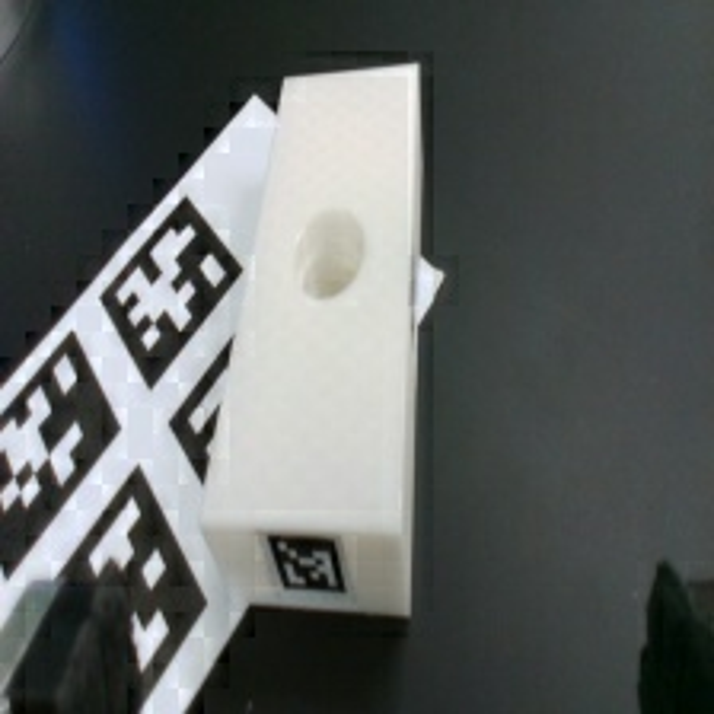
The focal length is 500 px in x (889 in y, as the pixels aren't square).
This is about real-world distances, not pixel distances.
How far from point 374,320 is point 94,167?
0.187m

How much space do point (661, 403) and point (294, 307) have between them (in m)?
0.123

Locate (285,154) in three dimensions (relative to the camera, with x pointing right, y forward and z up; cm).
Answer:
(-3.0, 19.7, 4.3)

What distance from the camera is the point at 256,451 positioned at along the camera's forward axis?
14.7cm

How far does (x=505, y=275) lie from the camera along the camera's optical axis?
19.8 cm

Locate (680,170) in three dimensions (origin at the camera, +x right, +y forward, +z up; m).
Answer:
(0.129, 0.204, 0.041)

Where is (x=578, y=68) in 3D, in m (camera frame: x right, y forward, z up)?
(0.102, 0.238, 0.075)

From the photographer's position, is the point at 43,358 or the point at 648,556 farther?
the point at 43,358

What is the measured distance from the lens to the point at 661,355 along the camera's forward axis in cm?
17.4

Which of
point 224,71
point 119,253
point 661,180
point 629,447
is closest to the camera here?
point 629,447

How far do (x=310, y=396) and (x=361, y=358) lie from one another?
0.017 meters

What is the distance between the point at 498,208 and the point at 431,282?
3.6 centimetres

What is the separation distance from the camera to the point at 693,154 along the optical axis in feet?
0.678

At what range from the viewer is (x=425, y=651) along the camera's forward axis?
14.9 centimetres

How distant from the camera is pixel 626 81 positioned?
22.9cm

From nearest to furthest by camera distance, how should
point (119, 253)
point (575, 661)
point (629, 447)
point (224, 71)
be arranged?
point (575, 661) → point (629, 447) → point (119, 253) → point (224, 71)

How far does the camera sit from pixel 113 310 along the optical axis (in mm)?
223

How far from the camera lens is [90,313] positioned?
8.84 inches

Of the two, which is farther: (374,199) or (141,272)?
(141,272)

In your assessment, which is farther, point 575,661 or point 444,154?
point 444,154

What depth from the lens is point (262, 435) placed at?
14.9 cm

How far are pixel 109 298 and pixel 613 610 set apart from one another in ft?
0.688
